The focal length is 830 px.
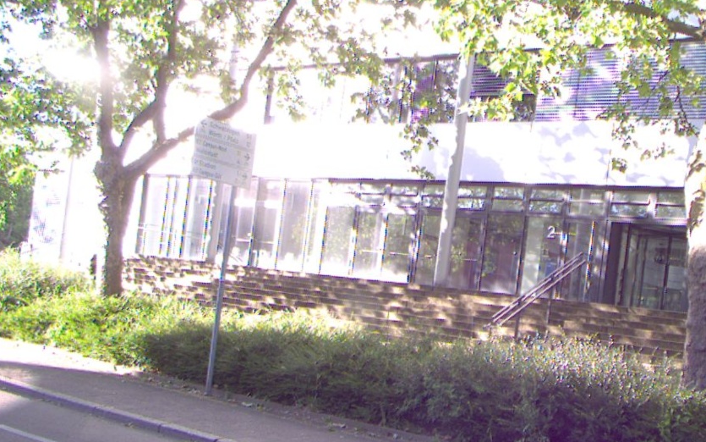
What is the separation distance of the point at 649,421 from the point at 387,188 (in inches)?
764

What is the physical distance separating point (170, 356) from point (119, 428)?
3185 mm

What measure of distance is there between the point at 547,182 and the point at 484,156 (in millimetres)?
2262

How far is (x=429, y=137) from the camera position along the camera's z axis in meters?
13.1

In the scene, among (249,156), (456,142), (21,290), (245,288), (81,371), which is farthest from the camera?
(245,288)

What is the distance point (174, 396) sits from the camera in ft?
36.7

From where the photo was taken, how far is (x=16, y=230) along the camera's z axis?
56435mm

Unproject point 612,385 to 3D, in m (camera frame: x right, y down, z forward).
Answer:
(2.77, 1.68, 8.55)

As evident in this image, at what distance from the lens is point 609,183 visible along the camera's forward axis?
21956 millimetres

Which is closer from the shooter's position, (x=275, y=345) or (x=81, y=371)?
(x=275, y=345)

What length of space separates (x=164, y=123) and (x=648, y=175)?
1224 cm

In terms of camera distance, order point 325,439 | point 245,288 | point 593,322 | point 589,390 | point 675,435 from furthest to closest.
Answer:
point 245,288, point 593,322, point 325,439, point 589,390, point 675,435

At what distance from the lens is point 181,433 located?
9041mm

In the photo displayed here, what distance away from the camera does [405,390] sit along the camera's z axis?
386 inches

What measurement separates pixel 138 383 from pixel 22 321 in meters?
3.77

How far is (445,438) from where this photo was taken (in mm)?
9341

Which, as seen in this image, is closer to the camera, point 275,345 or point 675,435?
point 675,435

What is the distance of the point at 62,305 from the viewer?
15.0m

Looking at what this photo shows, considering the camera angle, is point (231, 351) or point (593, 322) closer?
point (231, 351)

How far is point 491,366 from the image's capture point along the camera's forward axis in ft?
32.2

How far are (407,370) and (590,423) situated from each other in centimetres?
237

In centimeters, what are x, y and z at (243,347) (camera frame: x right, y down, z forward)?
(-152, 173, 1190)

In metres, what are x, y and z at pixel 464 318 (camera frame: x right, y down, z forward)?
(2.45, 2.04, 17.96)
